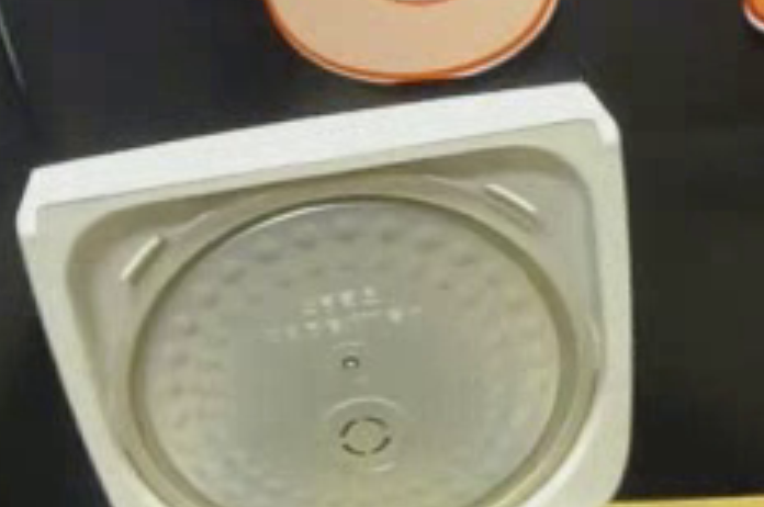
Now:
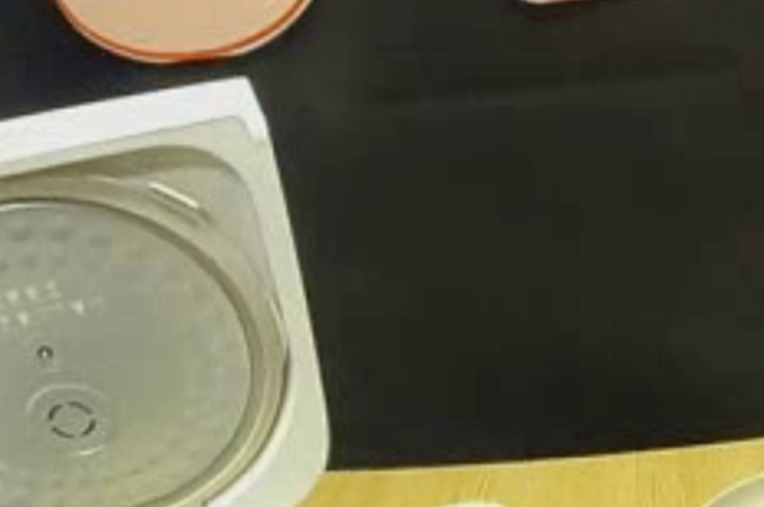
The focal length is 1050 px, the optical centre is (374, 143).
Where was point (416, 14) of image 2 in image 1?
[645, 43]
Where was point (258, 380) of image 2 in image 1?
[564, 399]
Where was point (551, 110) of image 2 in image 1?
out of view
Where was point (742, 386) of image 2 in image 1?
out of view
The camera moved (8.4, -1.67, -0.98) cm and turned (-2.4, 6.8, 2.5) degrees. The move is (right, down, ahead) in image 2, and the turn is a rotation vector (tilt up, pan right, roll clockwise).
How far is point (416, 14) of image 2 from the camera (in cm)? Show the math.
Same point in image 1: (645, 43)
Lens distortion: too large to triangulate
Estimated depth ≈ 79.4 cm
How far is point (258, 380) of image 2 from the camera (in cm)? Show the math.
Same point in image 1: (564, 399)
Lens distortion: too large to triangulate
Estimated depth ≈ 44.4 cm
